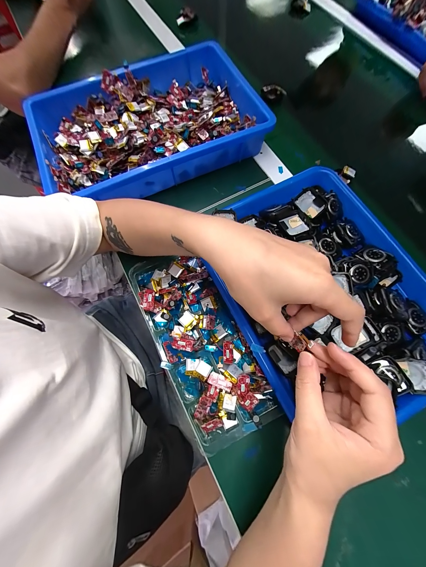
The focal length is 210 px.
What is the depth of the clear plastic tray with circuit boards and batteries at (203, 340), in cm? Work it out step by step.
Edge pixels: (144, 262), (233, 442)
Actual size ≈ 26.9 cm
Apparent size = √((233 − 144)² + (442 − 262)²) = 201 px
Depth = focal length × actual size / apparent size = 210 × 26.9 / 201 = 28.1 cm
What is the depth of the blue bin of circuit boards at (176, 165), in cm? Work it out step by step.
Edge pixels: (42, 187), (274, 114)
Actual size ≈ 42.4 cm
Apparent size = √((274 − 42)² + (187 − 114)²) = 243 px
Depth = focal length × actual size / apparent size = 210 × 42.4 / 243 = 36.6 cm
